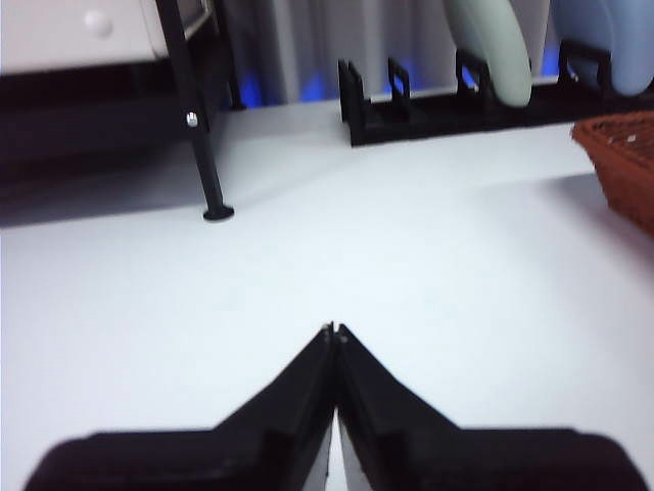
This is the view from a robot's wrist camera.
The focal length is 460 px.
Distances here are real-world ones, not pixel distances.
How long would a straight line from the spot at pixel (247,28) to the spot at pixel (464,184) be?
45.5 centimetres
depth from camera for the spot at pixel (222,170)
52.5 centimetres
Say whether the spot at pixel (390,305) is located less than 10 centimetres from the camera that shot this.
no
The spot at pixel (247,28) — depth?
70.8 centimetres
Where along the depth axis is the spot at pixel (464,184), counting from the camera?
45.0 centimetres
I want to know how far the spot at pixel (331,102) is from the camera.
73.1 centimetres
